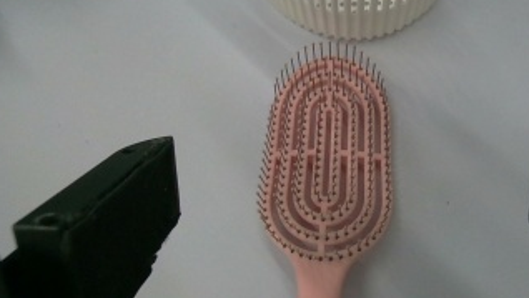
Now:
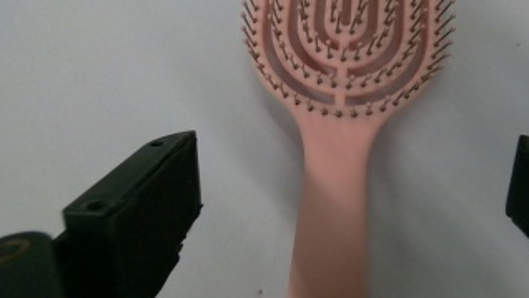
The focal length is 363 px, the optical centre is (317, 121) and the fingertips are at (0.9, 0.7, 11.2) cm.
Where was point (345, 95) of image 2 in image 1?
[324, 245]
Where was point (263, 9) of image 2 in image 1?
[271, 185]
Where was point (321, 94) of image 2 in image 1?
[308, 244]
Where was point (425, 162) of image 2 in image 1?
[389, 294]
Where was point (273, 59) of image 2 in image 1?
[277, 220]
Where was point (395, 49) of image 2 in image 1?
[358, 210]
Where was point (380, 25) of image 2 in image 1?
[347, 195]
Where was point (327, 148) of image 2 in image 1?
[312, 282]
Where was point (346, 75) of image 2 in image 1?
[325, 231]
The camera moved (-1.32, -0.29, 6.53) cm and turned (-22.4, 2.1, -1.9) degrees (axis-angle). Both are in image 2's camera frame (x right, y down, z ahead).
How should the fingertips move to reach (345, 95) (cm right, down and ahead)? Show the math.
In image 1: (324, 245)
Lens distortion: small
With the camera's turn undone = (324, 245) rotated by (22.4, -2.1, 1.9) degrees = (309, 98)
Shift in x = 309 − 345 = -36 px
Pixels from centre = 309 − 317 = -8 px
Depth = (focal length × move right − pixels from centre × move ahead) ÷ shift = (363 × (-1.32) − (-8) × 6.53) ÷ (-36) = (-479.16 − (-52.24)) ÷ (-36) = -426.92 ÷ (-36) = 11.9 cm
Right of the camera = (x − centre x) × depth ÷ focal length = (345 − 317) × 11.9 ÷ 363 = 0.9 cm
Down from the camera = (y − centre y) × depth ÷ focal length = (95 − 121) × 11.9 ÷ 363 = -0.9 cm
From the fingertips = (right, down, depth) − fingertips = (0.9, -0.9, 11.9) − (0.9, 0.7, 11.2) = (0.0, -1.6, 0.7) cm
Between the fingers? maybe
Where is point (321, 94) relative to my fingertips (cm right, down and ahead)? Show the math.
In image 1: (308, 244)
Lens distortion: small
With the camera's turn undone = (308, 244) rotated by (22.4, -2.1, 1.9) degrees = (294, 97)
Shift in x = 294 − 321 = -27 px
Pixels from centre = 294 − 317 = -23 px
Depth = (focal length × move right − pixels from centre × move ahead) ÷ shift = (363 × (-1.32) − (-23) × 6.53) ÷ (-27) = (-479.16 − (-150.19)) ÷ (-27) = -328.97 ÷ (-27) = 12.2 cm
Right of the camera = (x − centre x) × depth ÷ focal length = (321 − 317) × 12.2 ÷ 363 = 0.1 cm
Down from the camera = (y − centre y) × depth ÷ focal length = (94 − 121) × 12.2 ÷ 363 = -0.9 cm
From the fingertips = (right, down, depth) − fingertips = (0.1, -0.9, 12.2) − (0.9, 0.7, 11.2) = (-0.8, -1.6, 1.0) cm
Between the fingers? maybe
